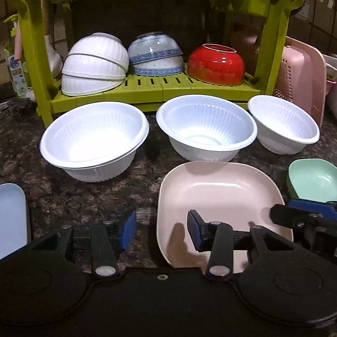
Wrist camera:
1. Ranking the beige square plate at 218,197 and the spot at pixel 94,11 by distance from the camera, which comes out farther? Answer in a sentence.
That's the spot at pixel 94,11.
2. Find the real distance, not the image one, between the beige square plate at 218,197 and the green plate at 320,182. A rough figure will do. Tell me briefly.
Around 18 centimetres, point to point.
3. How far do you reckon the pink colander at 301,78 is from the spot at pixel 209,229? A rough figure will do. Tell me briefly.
Estimated: 34 centimetres.
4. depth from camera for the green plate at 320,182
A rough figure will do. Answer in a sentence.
It's roughly 23 centimetres from the lens.
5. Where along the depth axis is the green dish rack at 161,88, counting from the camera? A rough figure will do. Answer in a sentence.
The depth is 30 centimetres.
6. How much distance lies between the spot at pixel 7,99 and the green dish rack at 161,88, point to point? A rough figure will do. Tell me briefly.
roughly 54 centimetres
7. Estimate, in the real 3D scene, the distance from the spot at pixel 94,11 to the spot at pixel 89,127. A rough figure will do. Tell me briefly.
40 centimetres
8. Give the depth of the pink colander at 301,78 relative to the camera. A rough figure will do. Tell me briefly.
27 centimetres, roughly.
